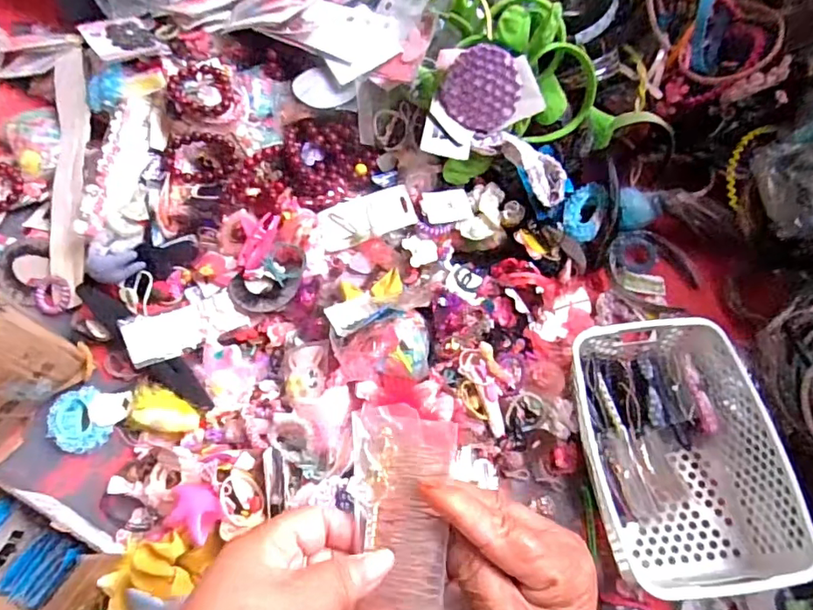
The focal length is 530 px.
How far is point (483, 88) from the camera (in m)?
0.661
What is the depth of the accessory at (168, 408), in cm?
64.5
